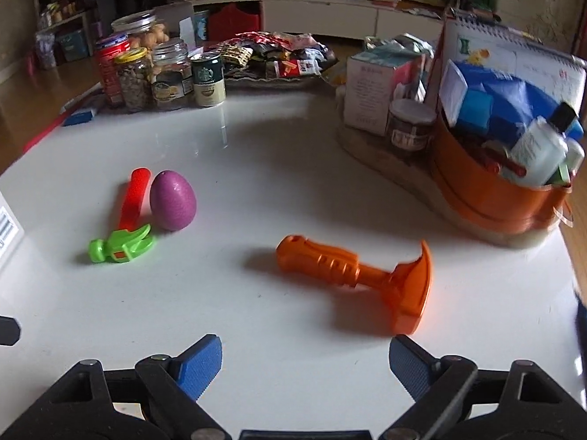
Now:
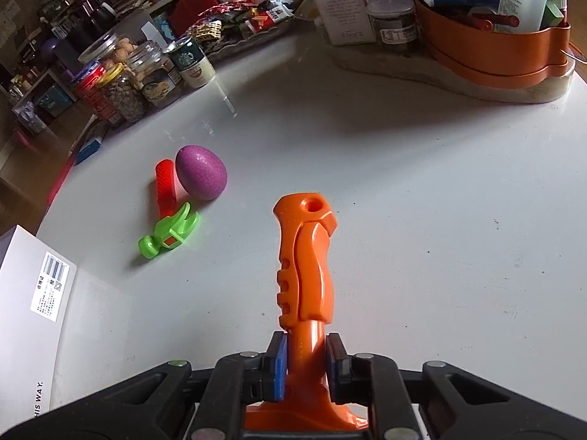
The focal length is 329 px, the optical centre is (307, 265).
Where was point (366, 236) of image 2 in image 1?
[303, 327]
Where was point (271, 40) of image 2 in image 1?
[289, 89]
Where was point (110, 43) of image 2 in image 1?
[146, 23]
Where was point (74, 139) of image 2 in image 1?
[73, 94]
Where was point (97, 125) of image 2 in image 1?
[99, 96]
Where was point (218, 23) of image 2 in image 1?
[249, 51]
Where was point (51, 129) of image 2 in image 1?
[58, 71]
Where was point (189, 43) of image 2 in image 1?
[215, 61]
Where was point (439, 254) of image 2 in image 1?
[365, 367]
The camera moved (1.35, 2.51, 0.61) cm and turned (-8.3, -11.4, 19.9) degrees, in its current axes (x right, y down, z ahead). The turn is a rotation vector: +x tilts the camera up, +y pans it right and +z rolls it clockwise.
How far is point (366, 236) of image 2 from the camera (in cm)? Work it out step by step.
Match in image 1: (303, 327)
Lens distortion: small
Without the rotation = (303, 327) rotated by (8.3, 11.4, -19.9) degrees = (381, 267)
Parallax in y = 267 - 236 = 31 px
Pixels from centre = 267 - 265 = 2 px
Depth = (focal length * move down - pixels from centre * move ahead) / parallax = (329 * 2.51 - 2 * 0.61) / 31 = (825.79 - 1.22) / 31 = 824.57 / 31 = 26.6 cm
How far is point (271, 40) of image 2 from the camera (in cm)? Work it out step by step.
Match in image 1: (289, 89)
Lens distortion: too large to triangulate
Depth ≈ 51.5 cm
